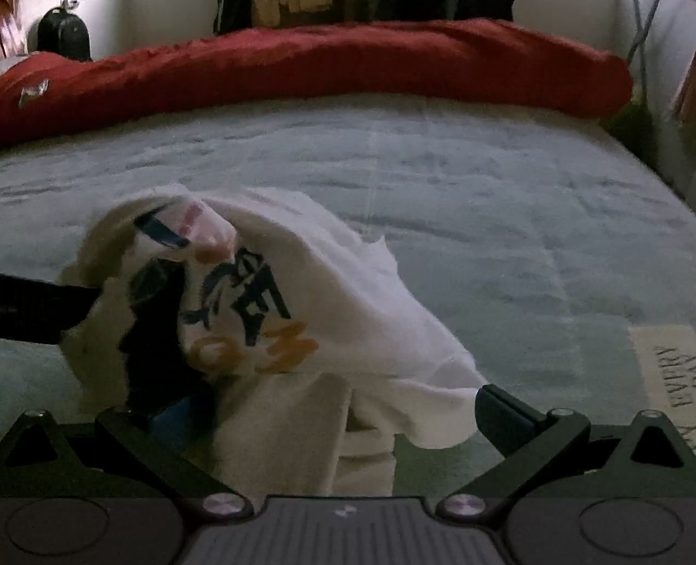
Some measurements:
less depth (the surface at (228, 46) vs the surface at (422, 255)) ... The surface at (422, 255).
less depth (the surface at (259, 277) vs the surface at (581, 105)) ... The surface at (259, 277).
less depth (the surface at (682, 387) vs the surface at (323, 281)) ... The surface at (323, 281).
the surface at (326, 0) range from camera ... 153.7 centimetres.
